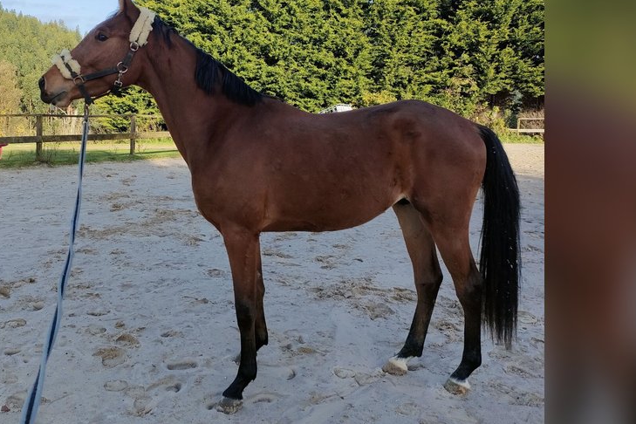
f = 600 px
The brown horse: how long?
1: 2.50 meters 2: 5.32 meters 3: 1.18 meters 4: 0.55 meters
1
